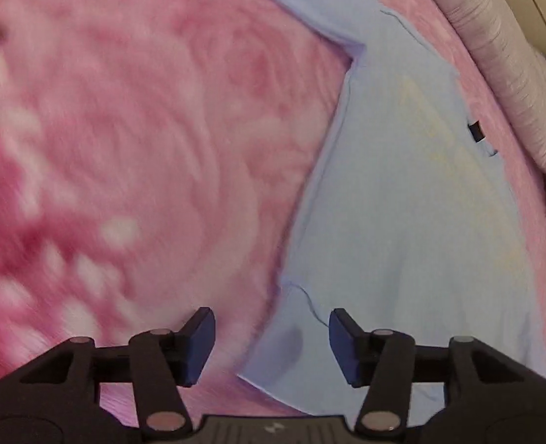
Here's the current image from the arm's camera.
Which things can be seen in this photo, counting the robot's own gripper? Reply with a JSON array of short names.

["light blue garment", "pink and white blanket", "pale ribbed fabric", "black gripper"]

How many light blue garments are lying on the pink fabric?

There is one light blue garment.

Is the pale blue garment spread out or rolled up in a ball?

Spread out

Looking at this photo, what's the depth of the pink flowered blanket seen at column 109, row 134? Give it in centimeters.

15.4

